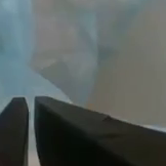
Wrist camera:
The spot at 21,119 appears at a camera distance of 8.6 centimeters.
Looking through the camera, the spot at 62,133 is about 8.0 centimeters away.
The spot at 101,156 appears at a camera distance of 7.1 centimeters.
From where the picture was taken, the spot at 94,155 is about 7.3 centimeters away.
